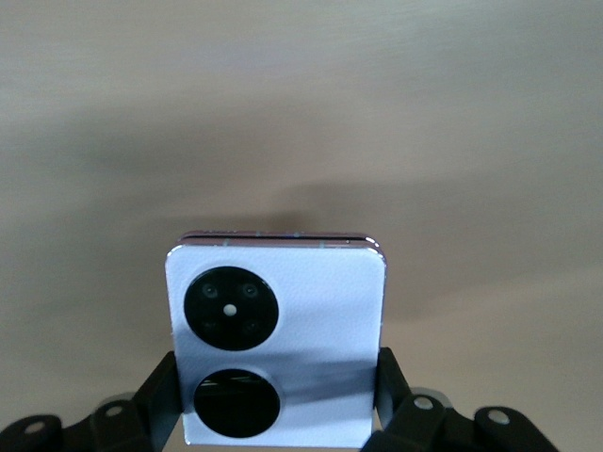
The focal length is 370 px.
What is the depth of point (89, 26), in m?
0.151
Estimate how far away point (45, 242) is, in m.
0.184
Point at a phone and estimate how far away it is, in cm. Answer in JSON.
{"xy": [277, 311], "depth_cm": 12.1}
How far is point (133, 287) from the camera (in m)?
0.198
